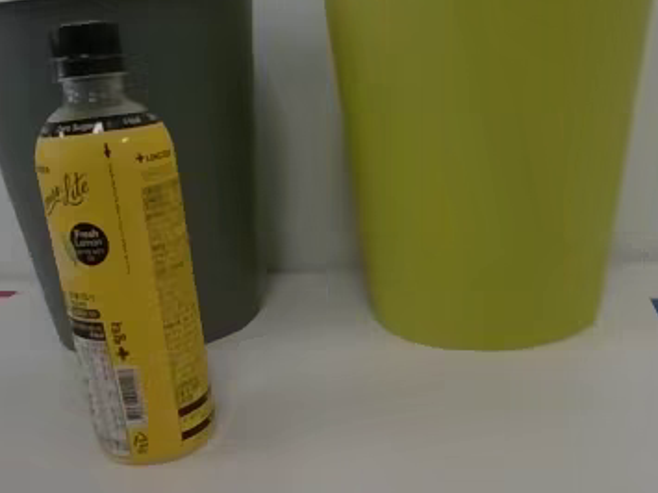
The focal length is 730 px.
[request] Is the gray bin @ column 217, row 156's pixel x-coordinate greater than half the image width?
A: no
B: yes
[reply] A
[request] With col = 1 - int(2 * x / width), which index would the yellow-labelled plastic bottle @ column 125, row 286 get, column 0 or column 1?
A: column 0
B: column 1
[reply] B
